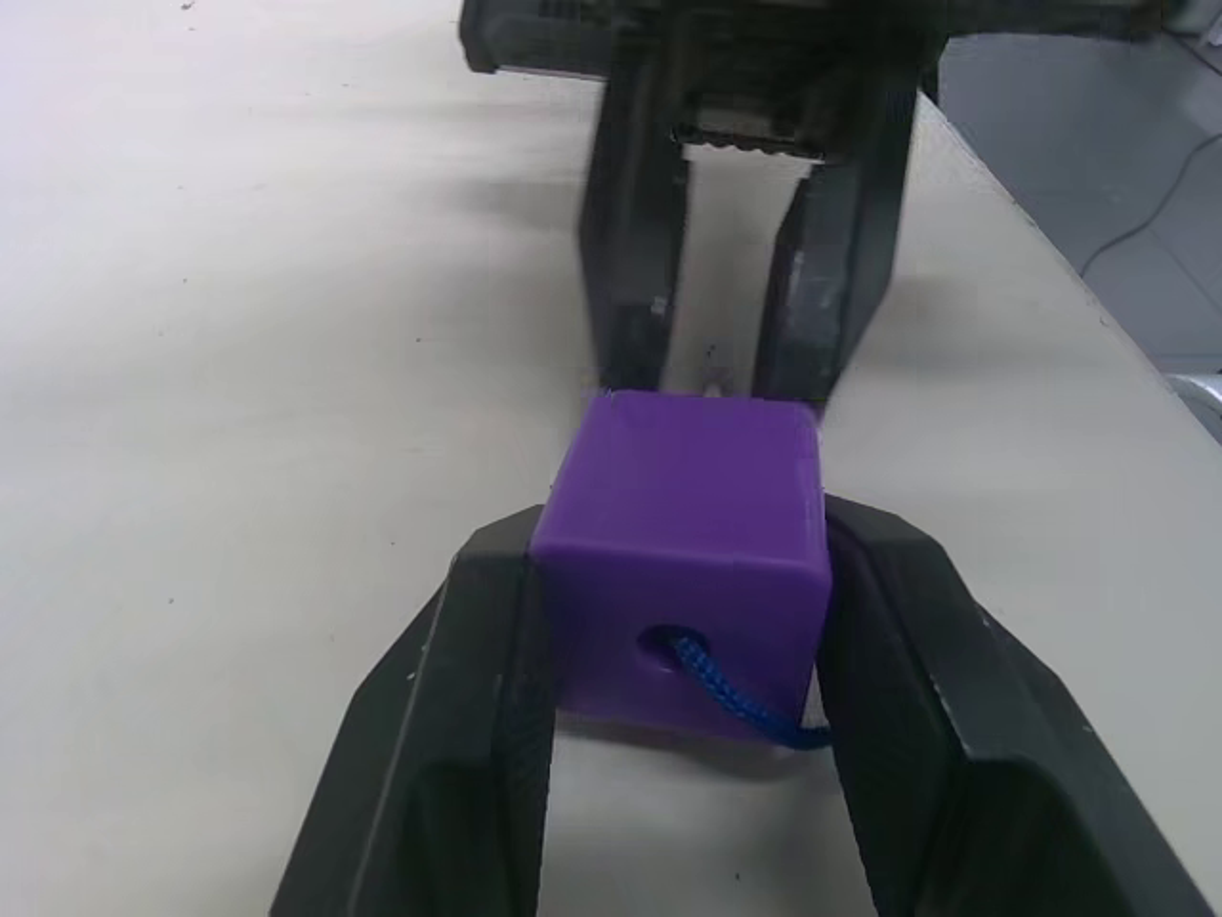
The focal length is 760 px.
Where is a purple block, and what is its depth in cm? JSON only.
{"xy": [680, 520], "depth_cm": 7.6}
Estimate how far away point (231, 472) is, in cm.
12.1
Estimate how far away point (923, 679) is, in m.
0.061
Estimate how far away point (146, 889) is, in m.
0.085
